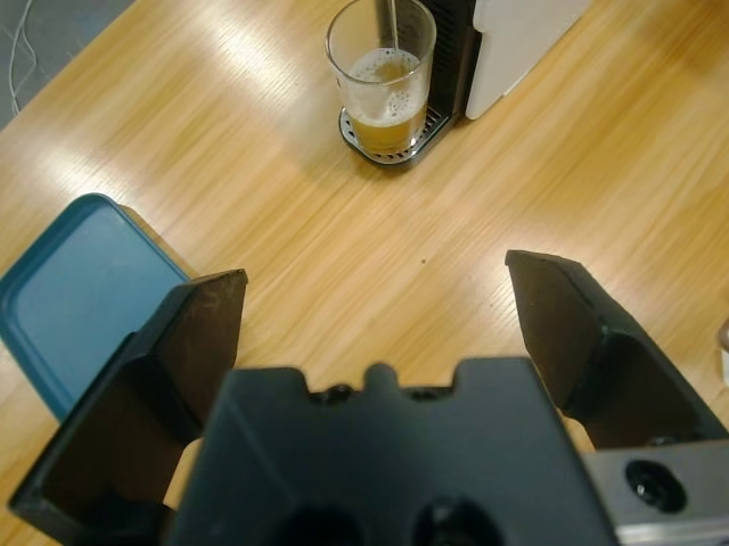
Depth of the spot at pixel (654, 145) minus depth of the spot at pixel (483, 58)? Give it in inches. Roughly is fine. Don't use digits. Answer: two inches
How far from the spot at pixel (412, 178) is the spot at pixel (483, 58)? Give it in inches. Roughly is fine. Don't use digits. Answer: four inches
Is the spot at pixel (335, 339) less than 6 inches from the camera? Reply YES or NO. Answer: NO
Estimate how far from the lens the spot at pixel (412, 178) is. Give it in inches. Roughly is fine. Don't use digits. Answer: twelve inches
Give me the range from the camera to the spot at pixel (684, 220). Give it in inches. Roughly is fine. Don't use digits. Answer: eleven inches
